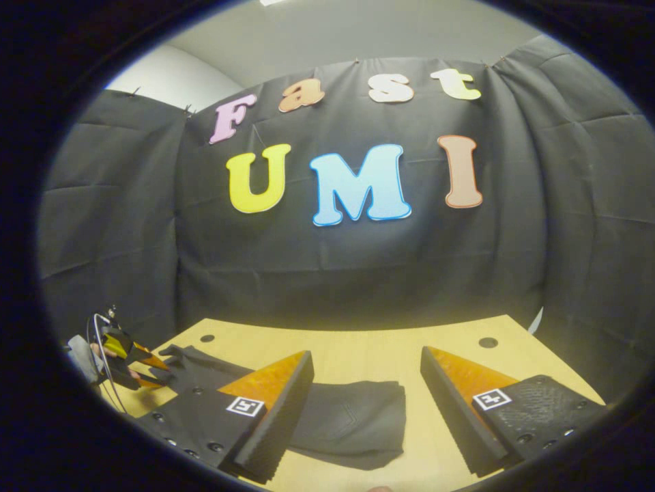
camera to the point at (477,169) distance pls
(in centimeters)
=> 60.2
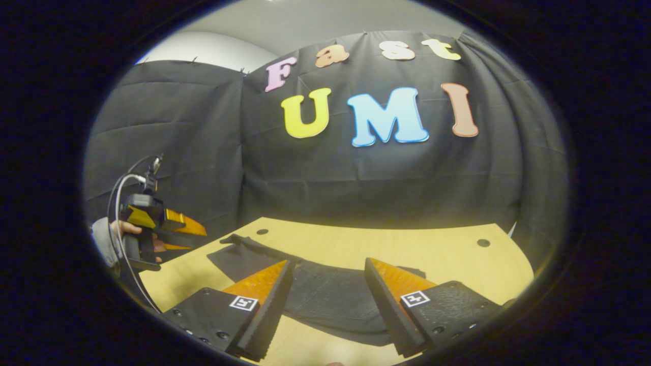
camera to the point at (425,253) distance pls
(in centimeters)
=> 35.4
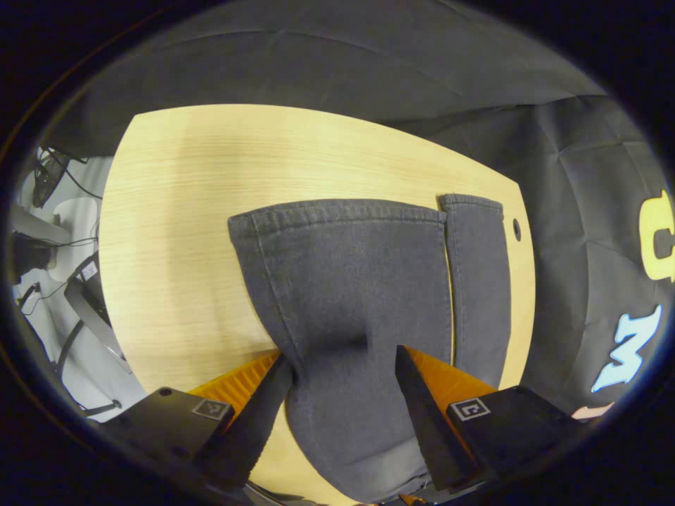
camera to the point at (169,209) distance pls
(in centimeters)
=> 13.4
